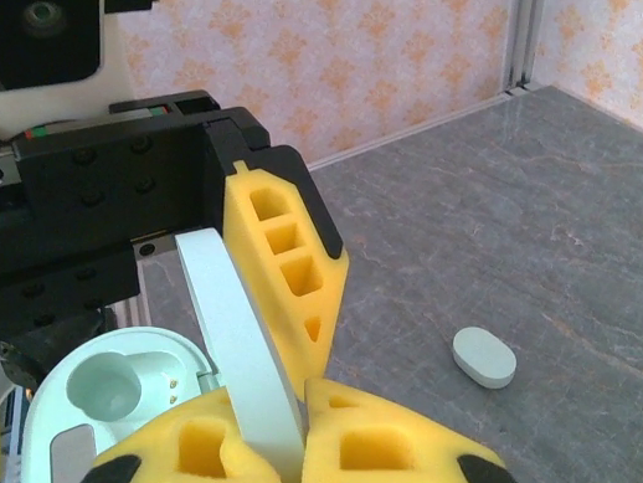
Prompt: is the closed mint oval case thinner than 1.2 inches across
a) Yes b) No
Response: b

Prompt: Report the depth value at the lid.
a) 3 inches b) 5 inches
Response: a

